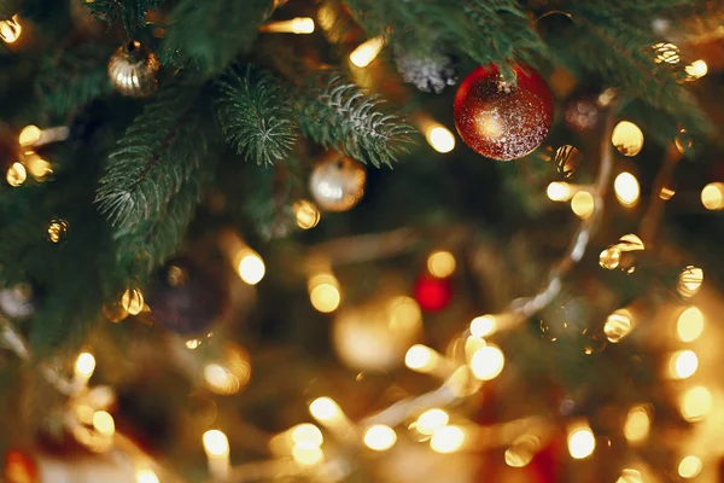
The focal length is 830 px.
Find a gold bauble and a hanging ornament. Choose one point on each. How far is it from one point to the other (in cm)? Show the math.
Gold bauble: pixel (337, 182), depth ~ 62.6 cm
Hanging ornament: pixel (503, 112), depth ~ 49.2 cm
Difference across the image ~ 10.8 cm
Depth difference = 62.6 - 49.2 = 13.4 cm
Distance = sqrt(difference across the image**2 + depth difference**2) = sqrt(10.8**2 + 13.4**2) = 17.2 cm
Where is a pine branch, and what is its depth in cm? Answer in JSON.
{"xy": [153, 158], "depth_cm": 48.3}
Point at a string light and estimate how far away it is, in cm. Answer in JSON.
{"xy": [290, 27], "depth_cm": 53.7}
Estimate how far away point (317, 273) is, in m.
0.815
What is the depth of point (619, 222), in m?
0.720
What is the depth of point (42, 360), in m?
0.560
